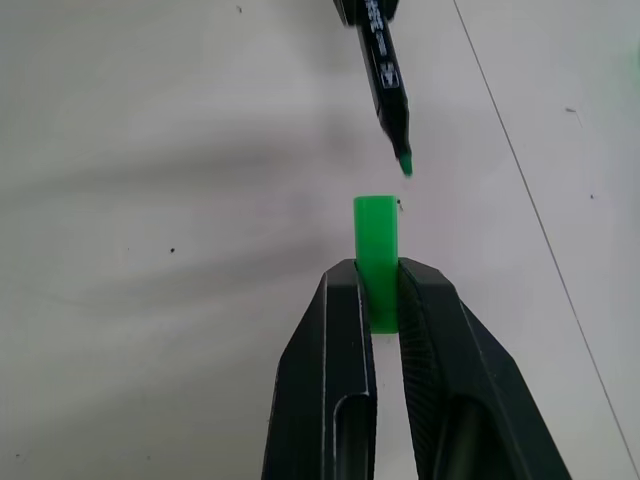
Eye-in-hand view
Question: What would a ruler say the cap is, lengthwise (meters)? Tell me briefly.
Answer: Best guess, 0.033 meters.

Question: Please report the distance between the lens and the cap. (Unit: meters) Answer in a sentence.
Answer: It's roughly 0.094 meters from the lens.

